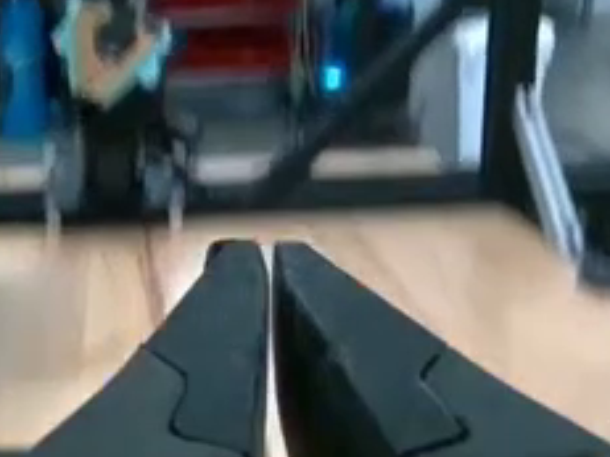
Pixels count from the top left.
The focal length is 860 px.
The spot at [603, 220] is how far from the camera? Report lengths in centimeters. 83.9 centimeters.
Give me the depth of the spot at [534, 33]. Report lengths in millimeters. 773 millimeters.
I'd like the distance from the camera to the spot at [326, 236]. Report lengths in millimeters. 735 millimeters.
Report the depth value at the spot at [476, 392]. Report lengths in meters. 0.070 meters.
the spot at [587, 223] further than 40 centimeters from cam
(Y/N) Y.
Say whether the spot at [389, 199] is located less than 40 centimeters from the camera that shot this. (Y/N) N.
